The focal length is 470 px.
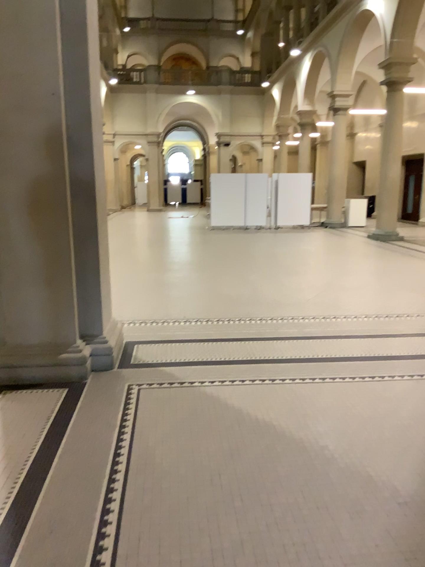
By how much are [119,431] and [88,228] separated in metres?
1.66

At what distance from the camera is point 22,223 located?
354 cm

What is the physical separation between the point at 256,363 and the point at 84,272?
1.65 m

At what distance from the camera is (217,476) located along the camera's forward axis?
2.46 metres

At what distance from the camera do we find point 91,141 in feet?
12.0

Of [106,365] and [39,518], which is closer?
[39,518]

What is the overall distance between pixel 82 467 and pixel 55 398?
97 centimetres

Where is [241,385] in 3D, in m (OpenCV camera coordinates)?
(0.23, 0.83, 3.63)

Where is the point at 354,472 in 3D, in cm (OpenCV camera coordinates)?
(76, 104, 251)

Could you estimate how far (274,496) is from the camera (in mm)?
2305

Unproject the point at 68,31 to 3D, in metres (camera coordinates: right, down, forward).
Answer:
(-1.06, -1.82, 3.47)

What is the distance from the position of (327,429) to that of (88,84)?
302 cm

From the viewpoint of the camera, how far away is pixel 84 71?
357 centimetres

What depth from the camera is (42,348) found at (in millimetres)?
3701

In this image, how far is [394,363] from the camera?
405 centimetres

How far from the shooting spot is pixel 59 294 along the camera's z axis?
368 cm

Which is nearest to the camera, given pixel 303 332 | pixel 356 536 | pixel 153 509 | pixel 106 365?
pixel 356 536

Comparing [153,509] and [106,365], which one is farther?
[106,365]

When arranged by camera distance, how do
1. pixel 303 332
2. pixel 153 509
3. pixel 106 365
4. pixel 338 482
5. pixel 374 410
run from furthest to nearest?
pixel 303 332
pixel 106 365
pixel 374 410
pixel 338 482
pixel 153 509

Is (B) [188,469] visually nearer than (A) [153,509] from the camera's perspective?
No

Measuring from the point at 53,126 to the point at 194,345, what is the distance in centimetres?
227

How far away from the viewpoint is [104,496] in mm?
2305

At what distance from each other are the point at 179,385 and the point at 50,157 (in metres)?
1.96
